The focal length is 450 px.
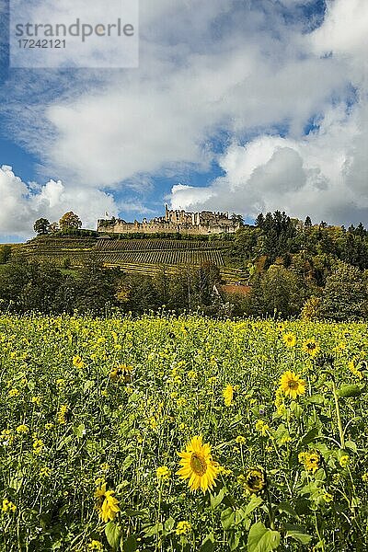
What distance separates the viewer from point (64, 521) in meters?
2.62

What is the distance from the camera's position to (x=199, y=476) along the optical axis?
1673 mm

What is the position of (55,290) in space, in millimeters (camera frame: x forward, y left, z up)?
(31188, 8854, -984)

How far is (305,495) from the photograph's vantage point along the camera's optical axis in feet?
6.48

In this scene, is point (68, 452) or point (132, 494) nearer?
point (132, 494)

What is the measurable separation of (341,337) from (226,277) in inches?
2206

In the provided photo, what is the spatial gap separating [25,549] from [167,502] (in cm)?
76

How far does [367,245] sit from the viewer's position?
73.6 metres

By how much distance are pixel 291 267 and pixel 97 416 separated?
2206 inches

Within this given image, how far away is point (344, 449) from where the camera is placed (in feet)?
6.82

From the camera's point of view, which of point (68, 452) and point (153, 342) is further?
point (153, 342)

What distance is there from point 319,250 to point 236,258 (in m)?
13.8

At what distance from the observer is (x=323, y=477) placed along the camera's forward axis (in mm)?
1984

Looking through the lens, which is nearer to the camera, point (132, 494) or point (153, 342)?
point (132, 494)

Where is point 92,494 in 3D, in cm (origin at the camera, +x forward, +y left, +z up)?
(267, 54, -129)

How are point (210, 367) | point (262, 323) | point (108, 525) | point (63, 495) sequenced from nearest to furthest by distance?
point (108, 525) < point (63, 495) < point (210, 367) < point (262, 323)

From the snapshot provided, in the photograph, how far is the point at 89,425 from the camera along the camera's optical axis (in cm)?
369

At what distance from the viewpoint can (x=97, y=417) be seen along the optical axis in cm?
400

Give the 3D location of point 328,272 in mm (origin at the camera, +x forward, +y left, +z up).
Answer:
(55406, -17759, 395)

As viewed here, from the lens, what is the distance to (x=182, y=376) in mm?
4480

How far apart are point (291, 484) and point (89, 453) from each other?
1.31m

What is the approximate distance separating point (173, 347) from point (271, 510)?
186 inches

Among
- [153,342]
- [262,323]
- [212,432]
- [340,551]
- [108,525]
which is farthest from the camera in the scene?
[262,323]
